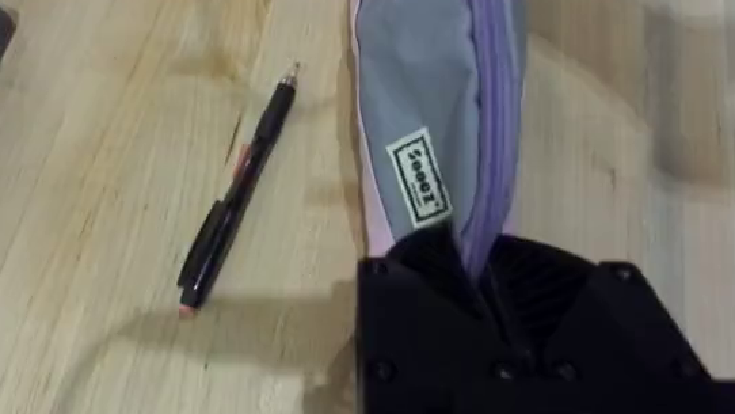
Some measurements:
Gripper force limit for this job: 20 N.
Q: Work out how far point (x=583, y=239) is from the camera's viewpoint.
A: ~267 millimetres
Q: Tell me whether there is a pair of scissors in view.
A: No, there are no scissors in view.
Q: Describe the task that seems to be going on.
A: The gripper seems to be grasping or handling a zippered pouch, perhaps to put the pen in it.
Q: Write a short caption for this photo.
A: A black gripper reaches a grey and purple zippered pouch beside a pen on a wooden surface.
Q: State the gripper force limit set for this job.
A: The gripper force limit is 20 N.
